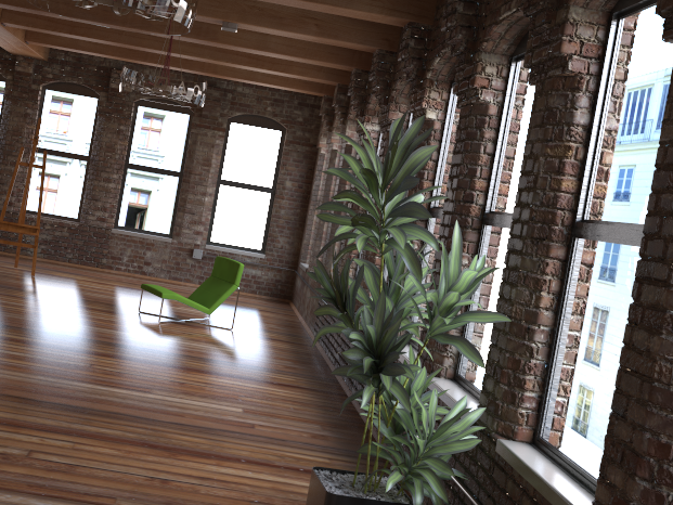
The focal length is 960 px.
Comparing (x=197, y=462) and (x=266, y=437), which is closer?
(x=197, y=462)

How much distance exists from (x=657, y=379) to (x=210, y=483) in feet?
9.31

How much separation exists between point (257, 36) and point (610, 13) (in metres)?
6.20

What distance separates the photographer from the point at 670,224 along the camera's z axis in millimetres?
3220

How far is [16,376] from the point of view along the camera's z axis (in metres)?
6.85

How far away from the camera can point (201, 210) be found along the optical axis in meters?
15.0

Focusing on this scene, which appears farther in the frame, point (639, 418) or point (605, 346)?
point (605, 346)

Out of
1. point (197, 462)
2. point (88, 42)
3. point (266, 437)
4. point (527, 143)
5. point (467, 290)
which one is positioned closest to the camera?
point (467, 290)

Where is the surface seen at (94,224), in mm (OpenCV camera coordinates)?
(-3783, -429, 14791)

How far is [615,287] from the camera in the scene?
3.97 m

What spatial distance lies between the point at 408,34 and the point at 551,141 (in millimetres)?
3122

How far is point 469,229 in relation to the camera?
595 cm

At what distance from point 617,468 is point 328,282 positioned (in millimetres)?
1717

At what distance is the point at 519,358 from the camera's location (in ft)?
15.0

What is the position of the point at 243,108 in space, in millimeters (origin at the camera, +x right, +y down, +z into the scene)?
(-1462, -2253, 14924)

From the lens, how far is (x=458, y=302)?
14.0ft

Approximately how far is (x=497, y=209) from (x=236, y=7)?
395 centimetres

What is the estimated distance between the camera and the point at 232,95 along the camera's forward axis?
48.9 ft

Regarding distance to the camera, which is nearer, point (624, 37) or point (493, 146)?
point (624, 37)

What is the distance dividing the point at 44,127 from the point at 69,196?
116cm

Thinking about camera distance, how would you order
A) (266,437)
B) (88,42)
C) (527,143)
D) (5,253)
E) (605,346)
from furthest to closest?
(5,253) → (88,42) → (266,437) → (527,143) → (605,346)

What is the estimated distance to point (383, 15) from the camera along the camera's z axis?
737 cm

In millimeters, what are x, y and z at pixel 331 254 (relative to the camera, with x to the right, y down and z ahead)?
(-72, 18, 11820)
